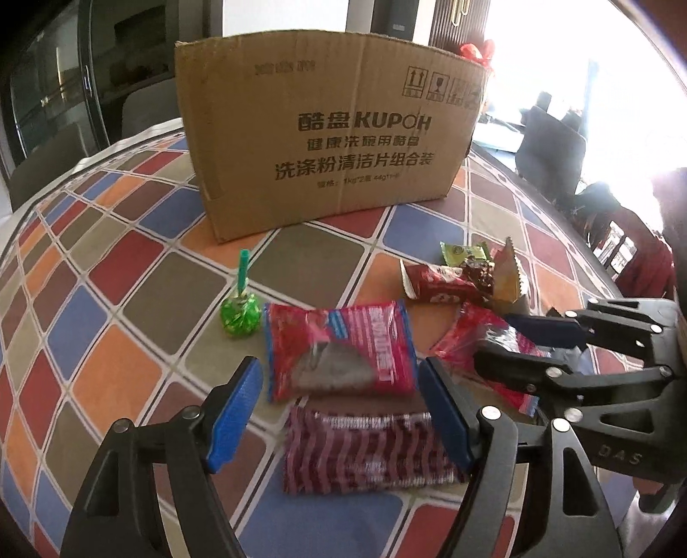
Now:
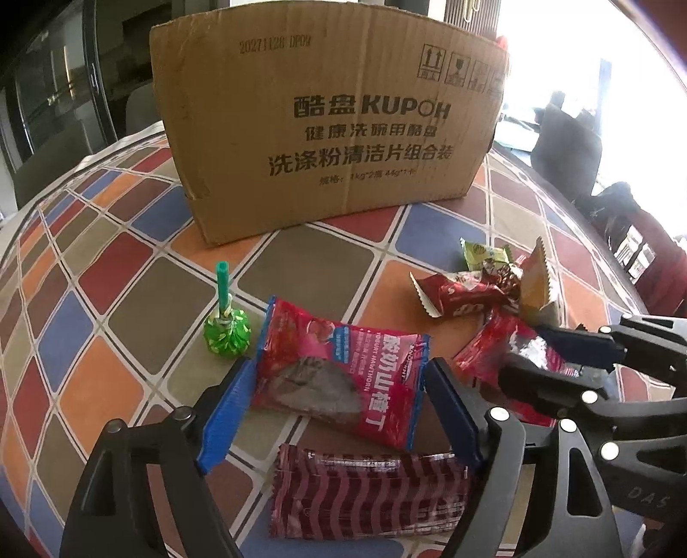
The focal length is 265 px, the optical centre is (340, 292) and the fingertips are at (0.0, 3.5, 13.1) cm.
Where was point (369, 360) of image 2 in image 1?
[364, 331]
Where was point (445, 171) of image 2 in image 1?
[427, 175]
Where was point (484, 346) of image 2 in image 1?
[459, 335]
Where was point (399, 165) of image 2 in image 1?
[385, 171]
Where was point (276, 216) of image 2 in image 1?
[279, 215]
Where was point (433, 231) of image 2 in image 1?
[417, 228]
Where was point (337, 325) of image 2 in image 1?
[331, 310]
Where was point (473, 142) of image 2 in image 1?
[452, 149]
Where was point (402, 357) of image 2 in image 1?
[388, 321]
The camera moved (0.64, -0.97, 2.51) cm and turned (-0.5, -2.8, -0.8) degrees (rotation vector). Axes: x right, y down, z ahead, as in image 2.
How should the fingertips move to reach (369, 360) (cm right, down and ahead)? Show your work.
Match in image 1: (364, 331)
Lens distortion: small
Without the rotation = (364, 331) rotated by (0.5, 2.8, 0.8) degrees = (377, 329)
Shift in y = 329 − 360 = -31 px
Pixels from centre = 329 − 292 = 37 px
Depth = (focal length × move down − pixels from centre × move ahead) / shift = (265 × (-0.97) − 37 × 2.51) / (-31) = (-257.05 − 92.87) / (-31) = -349.92 / (-31) = 11.3 cm
Right of the camera = (x − centre x) × depth / focal length = (369 − 340) × 11.3 / 265 = 1.2 cm
Down from the camera = (y − centre y) × depth / focal length = (360 − 292) × 11.3 / 265 = 2.9 cm
From the fingertips = (right, down, depth) − fingertips = (1.2, 2.9, 11.3) − (0.0, 3.5, 13.1) = (1.2, -0.6, -1.8) cm
Between the fingers? yes
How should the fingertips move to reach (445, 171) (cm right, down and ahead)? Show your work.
Match in image 1: (427, 175)
Lens distortion: too large to triangulate
Depth ≈ 18.3 cm
Right of the camera ≈ 8.4 cm
Down from the camera ≈ -9.6 cm
From the fingertips = (right, down, depth) − fingertips = (8.4, -9.6, 18.3) − (0.0, 3.5, 13.1) = (8.4, -13.1, 5.2) cm
Between the fingers? no
